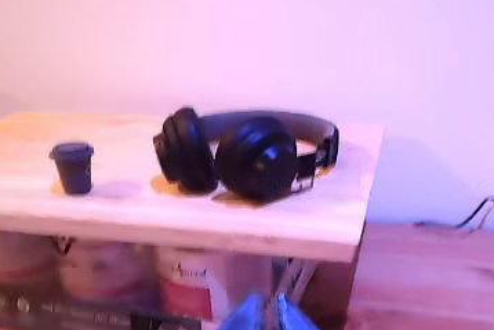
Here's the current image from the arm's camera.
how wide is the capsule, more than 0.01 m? yes
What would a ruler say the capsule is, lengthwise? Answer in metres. 0.047
